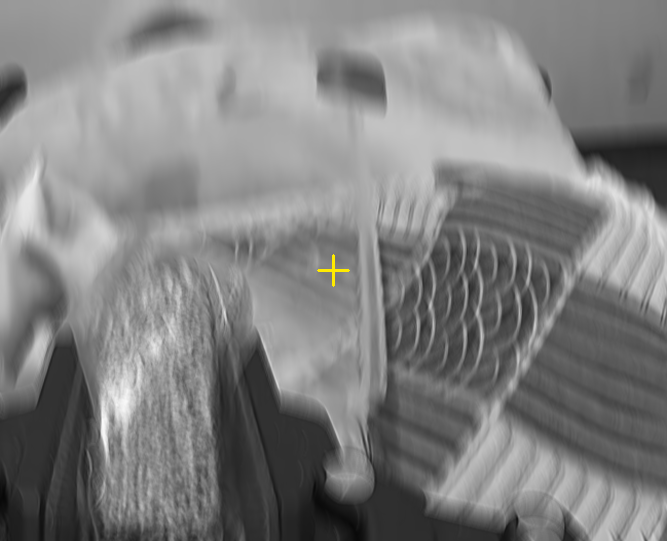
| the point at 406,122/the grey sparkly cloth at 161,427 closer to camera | The grey sparkly cloth at 161,427. |
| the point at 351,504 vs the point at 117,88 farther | The point at 117,88. |
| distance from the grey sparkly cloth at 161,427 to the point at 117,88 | 28 inches. |
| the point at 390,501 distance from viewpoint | 3 inches. |
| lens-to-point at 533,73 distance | 31 inches. |
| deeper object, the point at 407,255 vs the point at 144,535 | The point at 407,255. |
